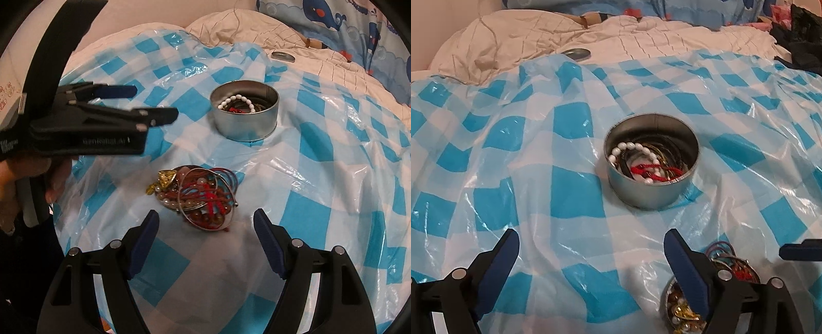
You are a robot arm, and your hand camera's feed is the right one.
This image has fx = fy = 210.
[request] what is distance of the tin at pixel (652, 166) to the camera
[reply] approximately 234 mm
[request] Who's closer to the camera, the surface at (572, 32) or the surface at (701, 84)?
[reply] the surface at (701, 84)
[request] How far off is the surface at (572, 18) from whoever took this picture?
[reply] approximately 764 mm
[request] What is the Euclidean distance between the surface at (665, 212) and the tin at pixel (652, 166)?
[reply] approximately 56 mm
[request] For this image, determine the depth of the surface at (623, 85).
[reply] approximately 380 mm
[request] How far is the surface at (701, 84) from the surface at (572, 32)?
[reply] approximately 623 mm
[request] From the camera's point of view, which is nearer: the surface at (749, 118) or the surface at (665, 212)?
[reply] the surface at (665, 212)
